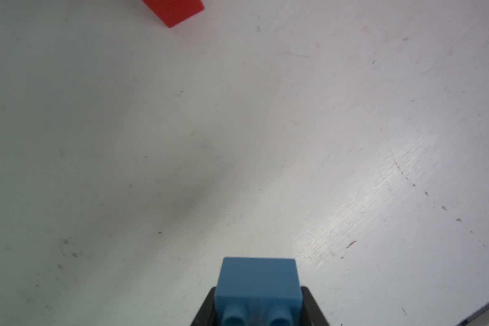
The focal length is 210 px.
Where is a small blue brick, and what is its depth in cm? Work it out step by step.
Pixel: (258, 297)
Edges: (215, 309), (300, 312)
Apparent size = √((300 - 215)² + (312 - 309)²) = 85 px
Real size ≈ 3.1 cm
Depth = focal length × real size / apparent size = 210 × 3.1 / 85 = 7.7 cm
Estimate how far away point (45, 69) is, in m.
0.176
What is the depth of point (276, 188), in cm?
17.7
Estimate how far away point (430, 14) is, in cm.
14.8
